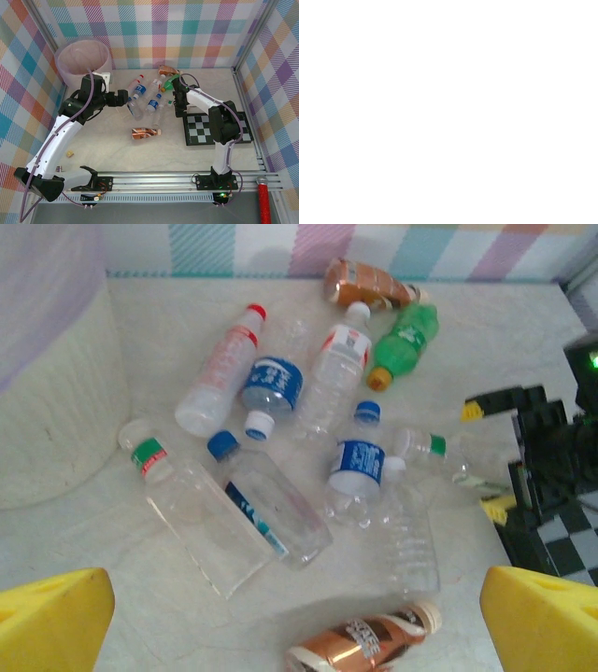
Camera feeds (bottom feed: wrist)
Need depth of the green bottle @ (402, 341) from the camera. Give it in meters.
0.476 meters.
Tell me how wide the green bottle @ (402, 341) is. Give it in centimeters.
5.3 centimeters.
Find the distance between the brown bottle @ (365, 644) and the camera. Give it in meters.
0.319 meters.
